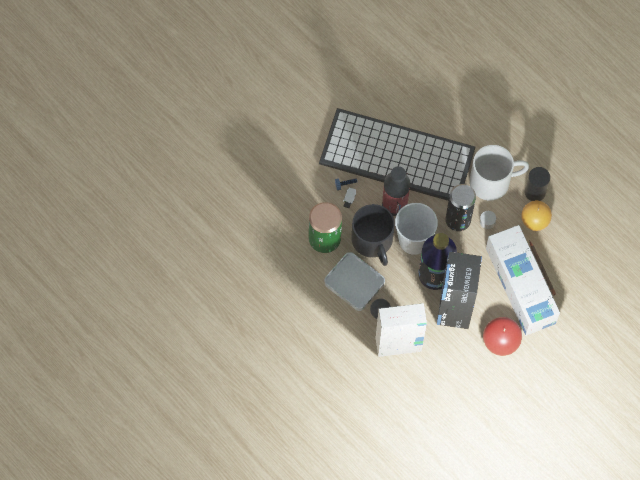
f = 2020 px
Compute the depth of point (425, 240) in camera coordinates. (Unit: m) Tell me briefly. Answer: By my estimate, point (425, 240) is 4.03 m from the camera.
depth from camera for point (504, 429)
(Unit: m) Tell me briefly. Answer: The camera's distance to point (504, 429) comes out to 4.00 m.
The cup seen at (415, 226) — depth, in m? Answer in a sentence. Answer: The distance between the lens and the cup seen at (415, 226) is 4.14 m.
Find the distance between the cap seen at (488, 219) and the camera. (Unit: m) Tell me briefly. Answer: The depth of the cap seen at (488, 219) is 4.14 m.
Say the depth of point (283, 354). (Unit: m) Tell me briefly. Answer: From the lens, point (283, 354) is about 4.06 m away.
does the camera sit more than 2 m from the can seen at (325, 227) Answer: Yes
